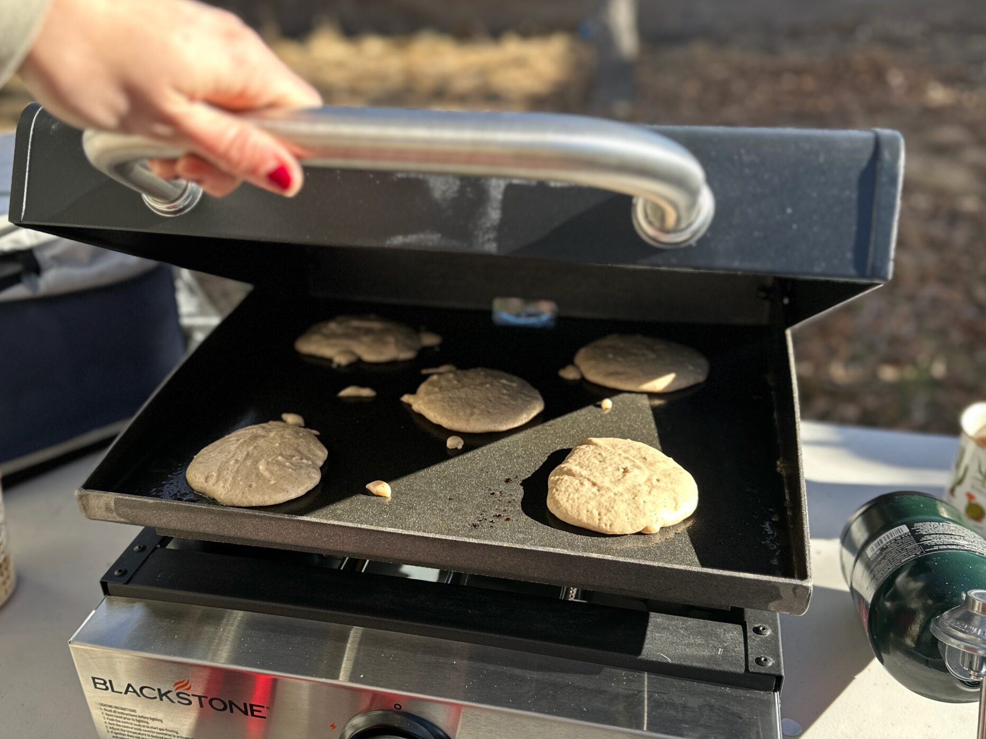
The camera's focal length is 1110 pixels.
camera range to the pancake near (620, 489): 63.2 cm.
the pancake near (620, 489) tip-to-tip length: 8.5 cm.
approx. length of the griddle cooking surface near (488, 471): 40.7 cm.
